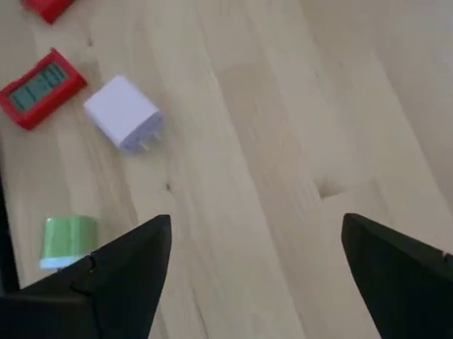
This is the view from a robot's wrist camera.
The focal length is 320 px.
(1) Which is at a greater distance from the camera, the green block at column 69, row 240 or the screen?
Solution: the screen
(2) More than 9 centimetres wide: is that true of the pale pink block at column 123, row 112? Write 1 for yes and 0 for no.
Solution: 0
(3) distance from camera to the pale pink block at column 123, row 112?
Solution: 23.4 centimetres
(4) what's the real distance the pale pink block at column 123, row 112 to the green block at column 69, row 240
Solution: 9.7 centimetres
